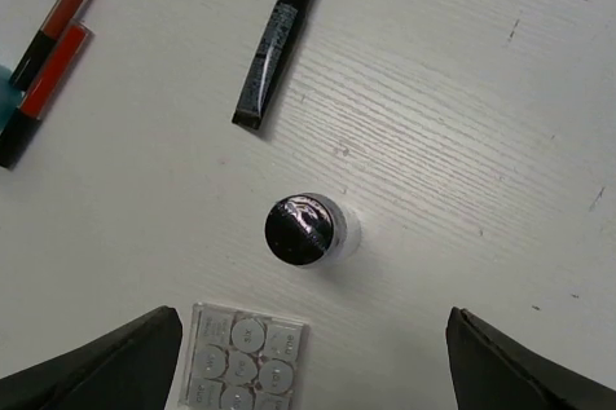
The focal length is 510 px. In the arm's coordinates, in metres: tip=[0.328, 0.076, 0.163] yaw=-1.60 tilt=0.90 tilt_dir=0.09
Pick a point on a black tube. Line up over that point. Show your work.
Black tube: pixel (289, 13)
Where the gripper would land: (360, 292)
Gap right in the image ≈ -0.039 m
Gap up in the image ≈ 0.157 m
Image right, in the arm's axes = (cos(yaw), sin(yaw)) = (cos(-1.60), sin(-1.60)) = (-0.029, -1.000)
Image up, in the arm's axes = (-sin(yaw), cos(yaw)) = (1.000, -0.029)
Move = gap right · image right + gap up · image up = -0.039 · (-0.029, -1.000) + 0.157 · (1.000, -0.029) = (0.158, 0.034) m
New position = tip + move = (0.328, 0.076) + (0.158, 0.034) = (0.486, 0.110) m
Distance to move = √(0.158² + 0.034²) = 0.162 m
Lined up already (within 0.02 m)? 0.162 ≥ 0.02, so no
